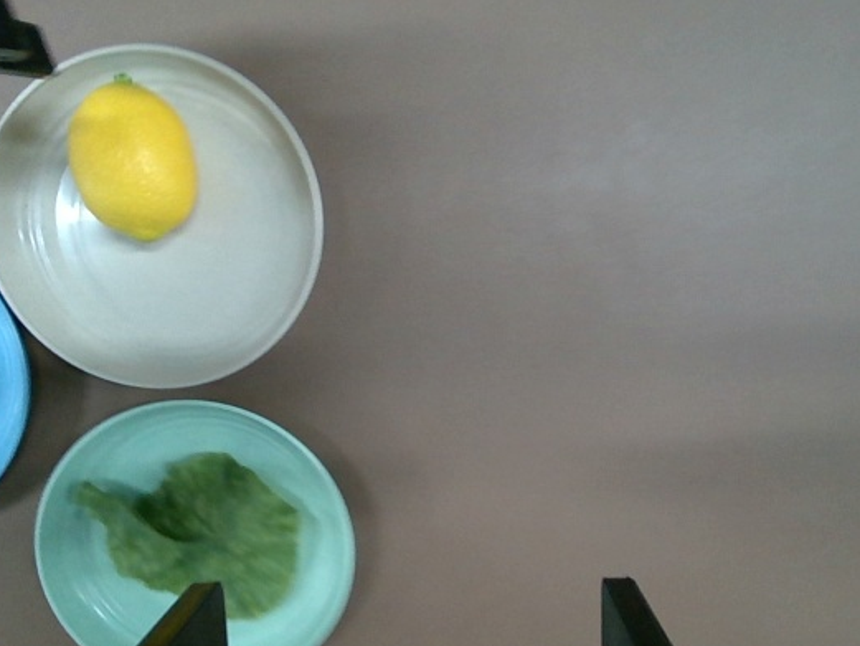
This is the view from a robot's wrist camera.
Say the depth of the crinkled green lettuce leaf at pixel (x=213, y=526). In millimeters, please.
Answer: 416 millimeters
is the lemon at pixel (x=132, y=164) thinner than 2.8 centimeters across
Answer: No
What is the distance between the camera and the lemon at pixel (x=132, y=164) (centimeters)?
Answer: 34.7 centimeters
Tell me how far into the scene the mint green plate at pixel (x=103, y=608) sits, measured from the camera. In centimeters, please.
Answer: 41.8 centimeters
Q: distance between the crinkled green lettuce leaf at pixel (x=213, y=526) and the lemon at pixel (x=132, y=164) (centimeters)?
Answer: 22.7 centimeters
